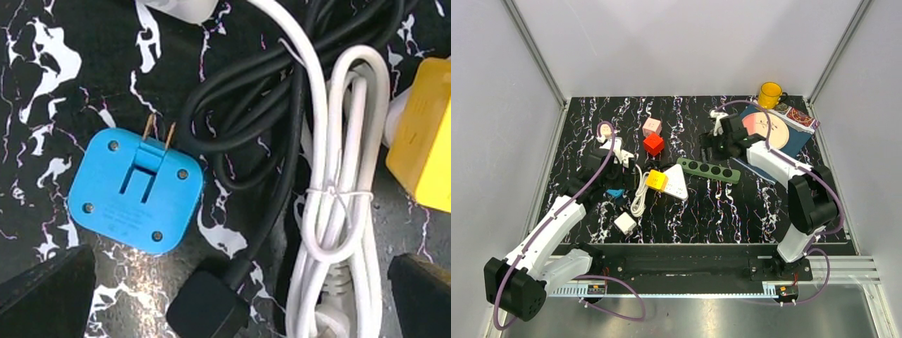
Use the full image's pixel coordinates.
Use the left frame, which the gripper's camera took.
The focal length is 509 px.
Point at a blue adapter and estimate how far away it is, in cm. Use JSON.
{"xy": [137, 191], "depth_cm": 27.1}
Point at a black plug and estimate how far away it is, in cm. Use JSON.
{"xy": [208, 314], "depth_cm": 25.8}
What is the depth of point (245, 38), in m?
0.287
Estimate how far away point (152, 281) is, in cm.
28.7
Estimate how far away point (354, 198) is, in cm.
25.7
